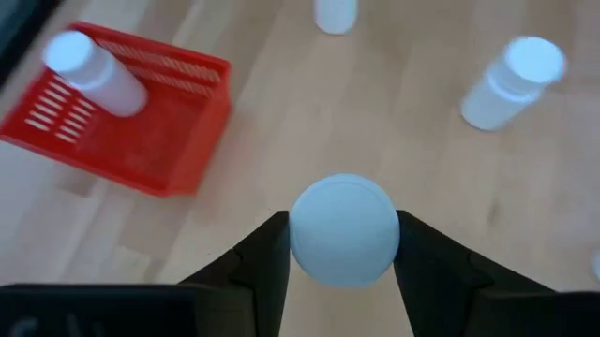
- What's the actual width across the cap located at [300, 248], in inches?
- 1.3 in
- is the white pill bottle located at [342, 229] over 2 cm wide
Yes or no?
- yes
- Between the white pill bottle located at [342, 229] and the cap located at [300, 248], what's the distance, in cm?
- 1.4 cm
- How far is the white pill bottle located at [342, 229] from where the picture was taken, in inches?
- 3.5 in
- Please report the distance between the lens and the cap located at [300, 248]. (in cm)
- 9.0 cm
